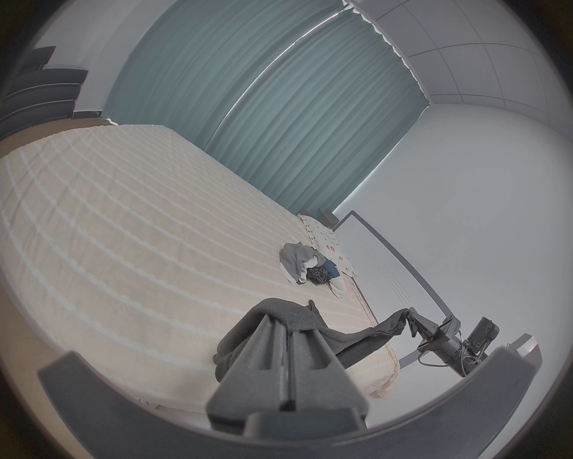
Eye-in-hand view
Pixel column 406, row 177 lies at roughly 4.3 feet from the camera.
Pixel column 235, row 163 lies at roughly 5.2 feet from the camera.
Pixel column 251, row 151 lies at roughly 5.0 feet from the camera.
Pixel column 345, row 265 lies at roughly 4.0 feet from the camera.
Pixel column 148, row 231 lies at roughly 1.1 feet from the camera.
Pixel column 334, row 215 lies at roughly 6.5 feet from the camera.
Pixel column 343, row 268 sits 4.0 feet from the camera.
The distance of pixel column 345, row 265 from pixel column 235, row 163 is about 5.0 feet.
